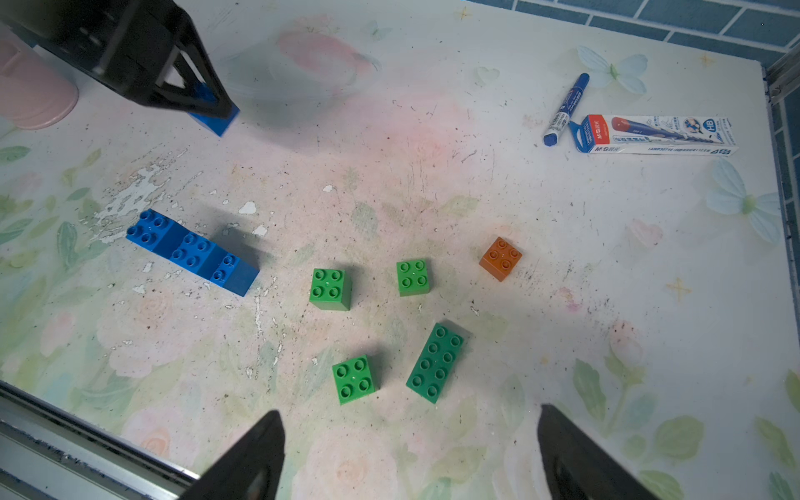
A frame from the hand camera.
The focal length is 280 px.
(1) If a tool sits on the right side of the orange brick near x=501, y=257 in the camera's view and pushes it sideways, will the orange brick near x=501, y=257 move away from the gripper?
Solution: no
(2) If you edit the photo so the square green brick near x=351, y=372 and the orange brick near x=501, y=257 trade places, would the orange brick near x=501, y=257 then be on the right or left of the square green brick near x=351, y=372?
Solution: left
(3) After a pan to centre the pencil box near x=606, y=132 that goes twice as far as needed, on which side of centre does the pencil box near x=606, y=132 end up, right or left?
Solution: left
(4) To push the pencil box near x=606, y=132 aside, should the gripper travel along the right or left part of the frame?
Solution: right
